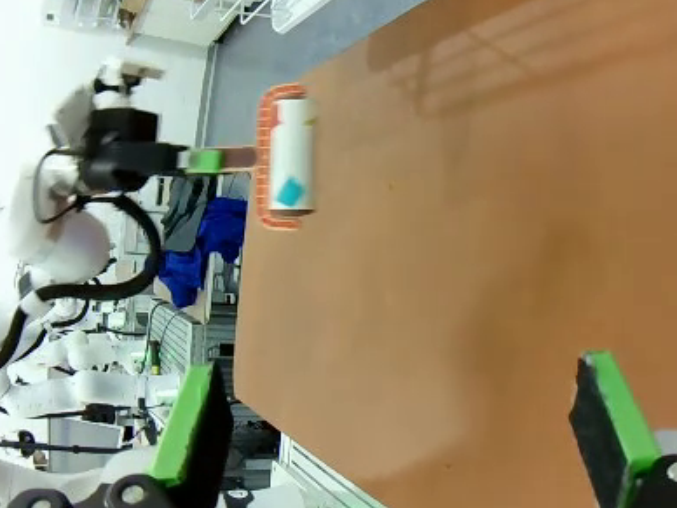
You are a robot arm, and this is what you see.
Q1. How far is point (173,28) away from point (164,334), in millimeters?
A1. 2725mm or so.

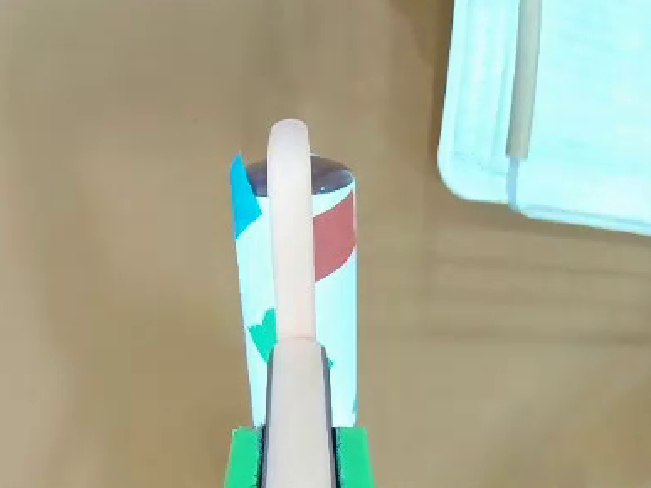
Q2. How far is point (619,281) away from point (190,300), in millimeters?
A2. 407mm or so.

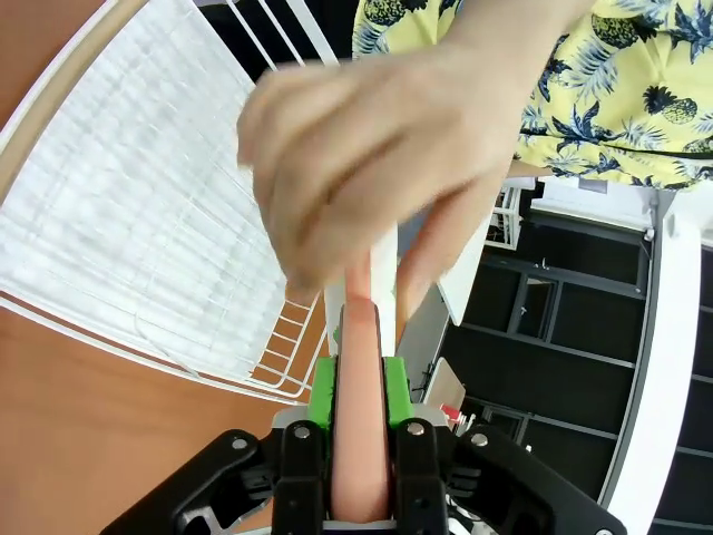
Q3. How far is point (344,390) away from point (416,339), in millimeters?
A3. 4412mm or so.

